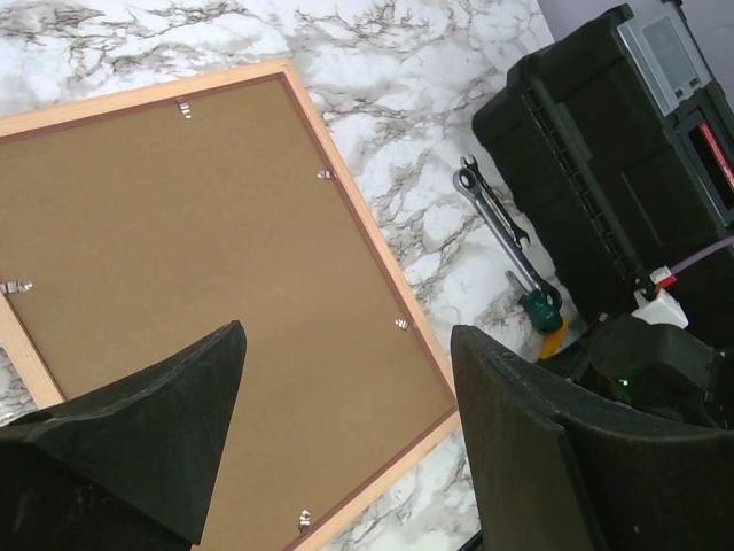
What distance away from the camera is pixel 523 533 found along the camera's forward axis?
0.087m

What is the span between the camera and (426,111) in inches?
22.88

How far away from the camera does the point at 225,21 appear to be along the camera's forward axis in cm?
47.5

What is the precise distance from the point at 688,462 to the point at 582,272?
1.961 ft

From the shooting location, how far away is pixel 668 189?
465 mm

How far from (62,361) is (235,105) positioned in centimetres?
28.6

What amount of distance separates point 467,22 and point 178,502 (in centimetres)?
72.7

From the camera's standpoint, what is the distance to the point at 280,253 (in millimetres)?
450

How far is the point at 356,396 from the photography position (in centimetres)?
45.7

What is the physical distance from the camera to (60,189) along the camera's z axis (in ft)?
1.219

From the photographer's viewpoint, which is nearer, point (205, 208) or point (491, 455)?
point (491, 455)

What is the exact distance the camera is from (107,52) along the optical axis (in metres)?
0.412

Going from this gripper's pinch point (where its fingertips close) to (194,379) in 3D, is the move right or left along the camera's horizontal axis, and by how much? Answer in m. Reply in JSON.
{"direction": "left", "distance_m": 0.036}

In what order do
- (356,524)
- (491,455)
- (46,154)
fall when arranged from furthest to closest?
(356,524)
(46,154)
(491,455)

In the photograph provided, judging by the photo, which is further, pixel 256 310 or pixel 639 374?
pixel 256 310

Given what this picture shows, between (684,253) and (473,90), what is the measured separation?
34.2 cm

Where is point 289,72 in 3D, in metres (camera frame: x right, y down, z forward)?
(-0.086, -0.223, 0.480)

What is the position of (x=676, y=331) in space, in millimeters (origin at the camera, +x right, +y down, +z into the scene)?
(247, 40, 359)

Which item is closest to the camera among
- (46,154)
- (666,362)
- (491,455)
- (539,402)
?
(539,402)

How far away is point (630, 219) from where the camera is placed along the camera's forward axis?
19.83 inches

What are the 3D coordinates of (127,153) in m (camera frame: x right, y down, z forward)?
(-0.219, -0.115, 0.402)

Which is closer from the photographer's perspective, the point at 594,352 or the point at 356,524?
the point at 594,352

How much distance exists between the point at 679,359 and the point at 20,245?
1.729 ft

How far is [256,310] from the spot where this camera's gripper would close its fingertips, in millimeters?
297

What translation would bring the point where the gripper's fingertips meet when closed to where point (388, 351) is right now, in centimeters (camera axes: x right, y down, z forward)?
(2.6, 5.7, 33.5)

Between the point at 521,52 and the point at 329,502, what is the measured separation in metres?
0.690

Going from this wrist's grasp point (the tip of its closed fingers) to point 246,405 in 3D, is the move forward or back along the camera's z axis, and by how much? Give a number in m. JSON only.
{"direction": "forward", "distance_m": 0.256}
